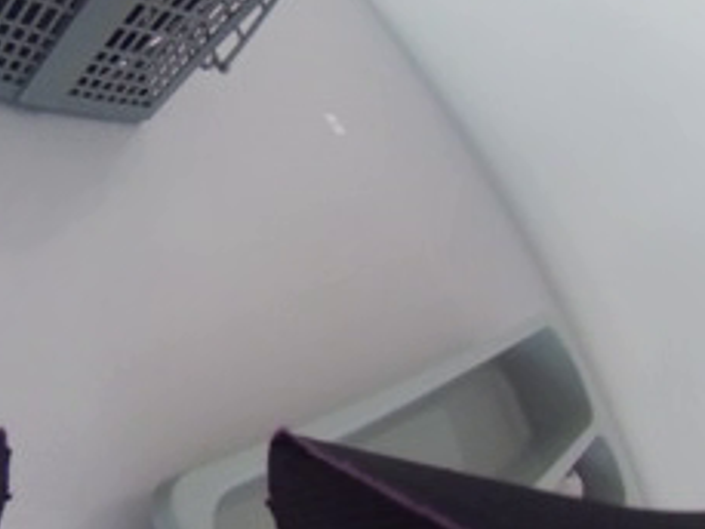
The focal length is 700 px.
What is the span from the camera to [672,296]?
0.667 m

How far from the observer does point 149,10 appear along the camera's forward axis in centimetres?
27.1

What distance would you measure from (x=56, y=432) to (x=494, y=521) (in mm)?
196

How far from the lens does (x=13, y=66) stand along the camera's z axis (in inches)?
10.49

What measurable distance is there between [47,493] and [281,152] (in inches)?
11.08

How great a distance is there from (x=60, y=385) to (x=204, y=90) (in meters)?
0.236

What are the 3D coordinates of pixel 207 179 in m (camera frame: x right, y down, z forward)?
(-0.077, -0.046, 0.368)

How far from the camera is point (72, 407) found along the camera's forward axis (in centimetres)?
23.4

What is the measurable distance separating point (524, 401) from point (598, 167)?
0.305 m

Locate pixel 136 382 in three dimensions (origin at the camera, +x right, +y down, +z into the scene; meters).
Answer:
(-0.083, 0.047, 0.263)

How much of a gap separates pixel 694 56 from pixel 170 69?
0.552m

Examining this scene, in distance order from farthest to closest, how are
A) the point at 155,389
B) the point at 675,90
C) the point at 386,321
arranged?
1. the point at 675,90
2. the point at 386,321
3. the point at 155,389

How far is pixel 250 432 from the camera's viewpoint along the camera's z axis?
297 millimetres

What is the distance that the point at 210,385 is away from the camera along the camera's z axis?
0.293 metres

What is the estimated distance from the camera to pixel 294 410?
1.071 feet

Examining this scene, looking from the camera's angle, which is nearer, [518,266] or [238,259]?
[238,259]

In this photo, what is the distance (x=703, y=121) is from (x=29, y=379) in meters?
0.651

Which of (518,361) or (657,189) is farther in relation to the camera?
(657,189)

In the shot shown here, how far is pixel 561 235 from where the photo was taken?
0.723m

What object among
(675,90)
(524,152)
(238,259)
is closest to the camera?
(238,259)

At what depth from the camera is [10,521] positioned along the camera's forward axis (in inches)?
7.64

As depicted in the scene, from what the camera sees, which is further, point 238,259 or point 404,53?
point 404,53

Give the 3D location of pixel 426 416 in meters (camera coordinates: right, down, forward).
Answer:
(0.046, 0.088, 0.406)
